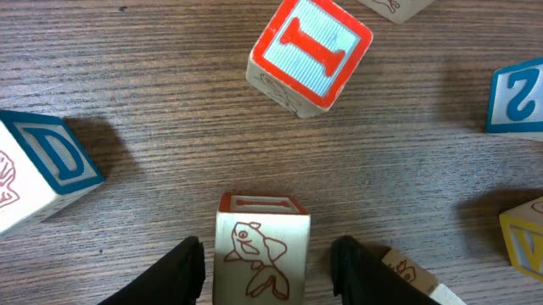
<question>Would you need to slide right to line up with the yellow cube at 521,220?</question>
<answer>yes</answer>
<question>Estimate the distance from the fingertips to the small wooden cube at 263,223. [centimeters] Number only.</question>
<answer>1.5</answer>
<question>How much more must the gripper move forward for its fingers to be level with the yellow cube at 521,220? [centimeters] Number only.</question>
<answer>2.2</answer>
